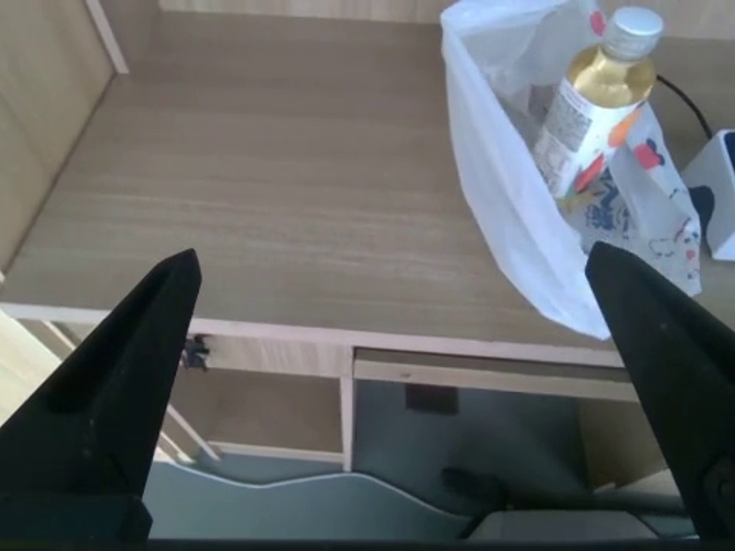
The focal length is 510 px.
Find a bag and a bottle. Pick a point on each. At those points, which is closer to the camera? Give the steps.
Bag: pixel (513, 39), depth: about 50.8 cm
Bottle: pixel (611, 75), depth: about 38.9 cm
Comparison: 38.9 < 50.8
Closer to the camera: bottle
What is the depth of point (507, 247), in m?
0.40
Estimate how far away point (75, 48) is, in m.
0.52
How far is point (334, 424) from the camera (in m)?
0.97
